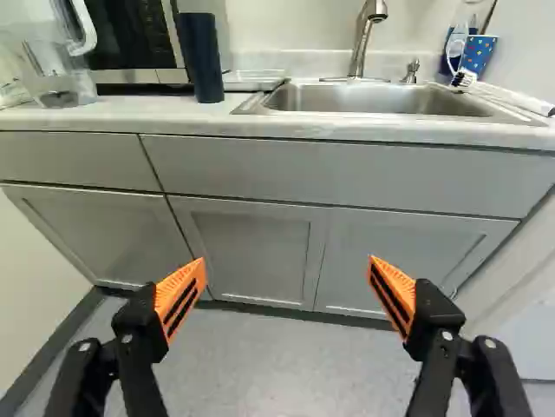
Taking 60 inches as the threshold, is the point at (195, 369) beyond it from the camera? (yes/no) -> no
Which one is closer to the lens, the point at (312, 373) or the point at (483, 256), in this image? Use a full sentence. -> For the point at (312, 373) versus the point at (483, 256), closer to the camera is the point at (483, 256).
Tell me how far into the scene the point at (160, 151) sits, measured from the camera. Use a full sentence. -> Looking through the camera, the point at (160, 151) is about 17.9 inches away.
Could you estimate how far the point at (360, 39) is from the camera? Use a full sentence. -> The point at (360, 39) sits 24.5 inches from the camera.
Camera distance of the point at (498, 265)? Use a full sentence. -> The estimated depth of the point at (498, 265) from the camera is 20.4 inches.
Is the separation between the point at (118, 153) and the camera under 7.9 inches? (yes/no) -> no
